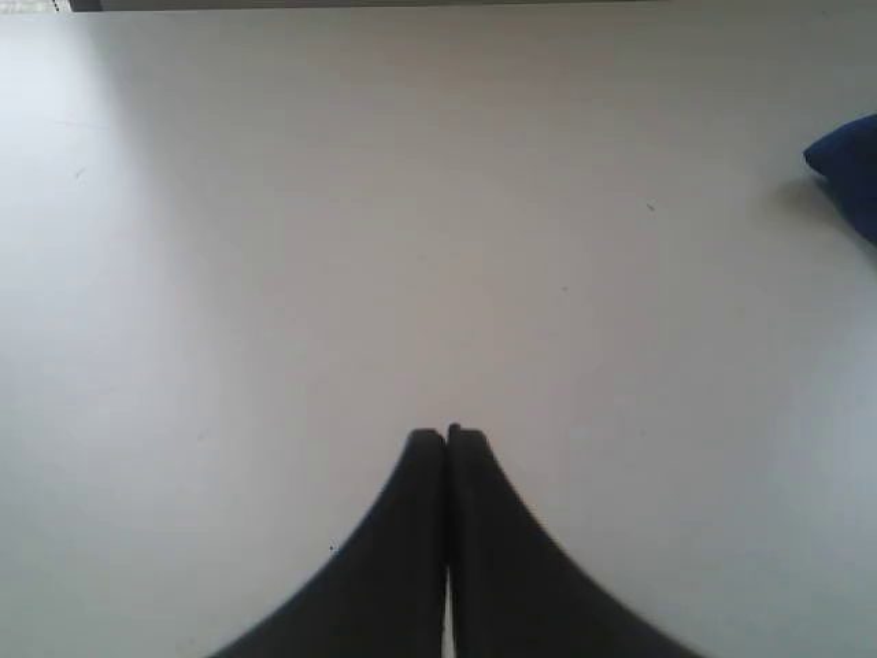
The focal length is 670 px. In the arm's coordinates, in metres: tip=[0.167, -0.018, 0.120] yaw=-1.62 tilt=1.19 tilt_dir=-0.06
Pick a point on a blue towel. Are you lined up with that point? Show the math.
Blue towel: at (842, 156)
Spot straight below the gripper: below the picture
Error right in the picture: about 0.239 m
Error up in the picture: about 0.287 m
Picture right, in the arm's axes = (cos(yaw), sin(yaw)) = (cos(-1.62), sin(-1.62)) = (-0.049, -0.999)
Picture up, in the arm's axes = (-sin(yaw), cos(yaw)) = (0.999, -0.049)
Move = error right * picture right + error up * picture up = 0.239 * (-0.049, -0.999) + 0.287 * (0.999, -0.049) = (0.275, -0.253) m
New position = tip + move = (0.167, -0.018) + (0.275, -0.253) = (0.442, -0.271) m
Length of the move = sqrt(0.275^2 + (-0.253)^2) = 0.374 m
Lined up (within 0.02 m)? 0.374 >= 0.02, so no
